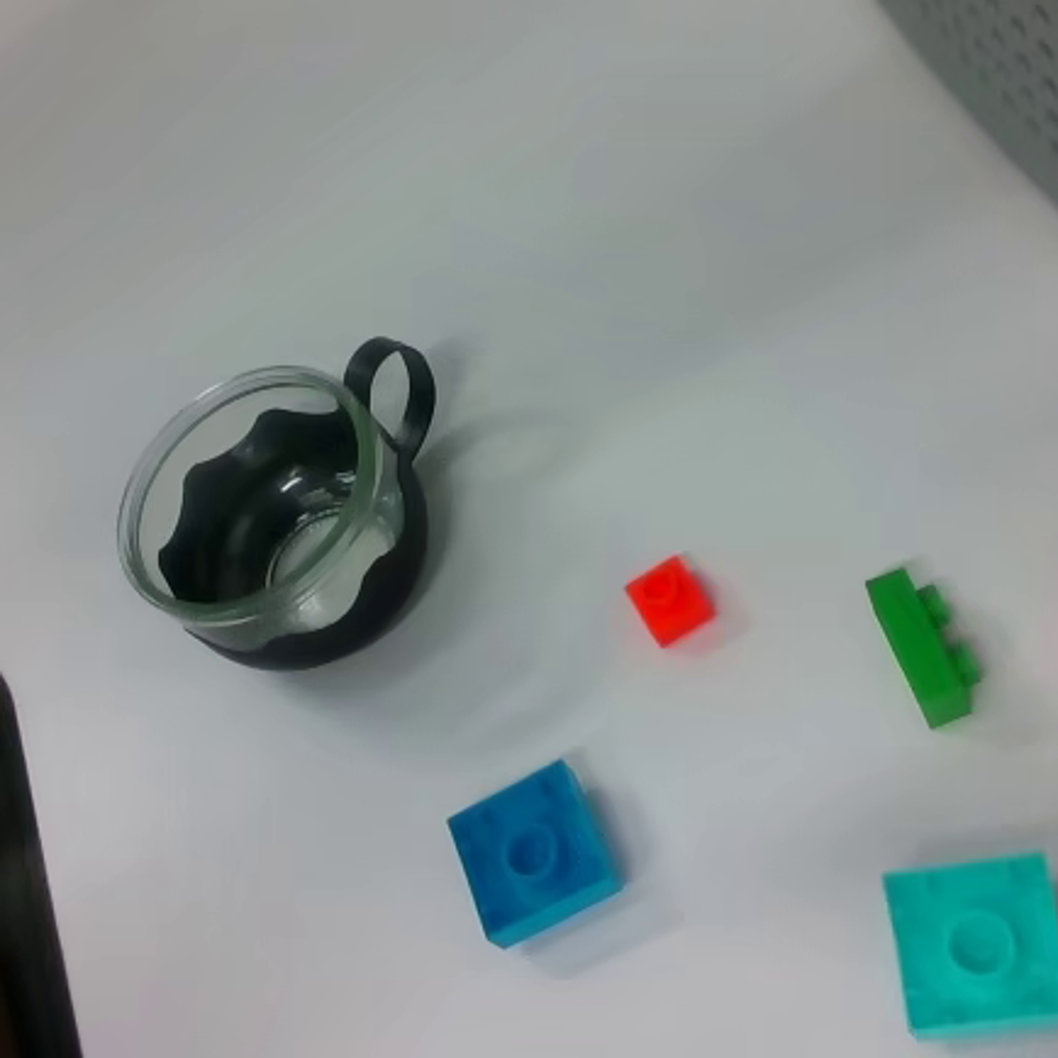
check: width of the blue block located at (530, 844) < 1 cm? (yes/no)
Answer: No.
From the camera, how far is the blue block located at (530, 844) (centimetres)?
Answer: 33.7 cm.
